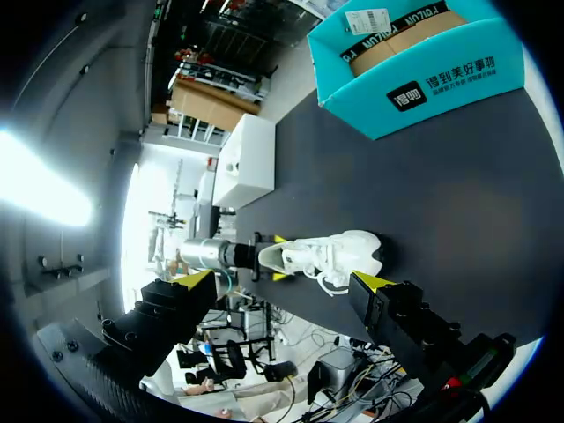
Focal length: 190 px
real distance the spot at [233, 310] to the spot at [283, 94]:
303.8 centimetres
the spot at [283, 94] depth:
248.1 centimetres
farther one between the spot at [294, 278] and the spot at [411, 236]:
the spot at [294, 278]
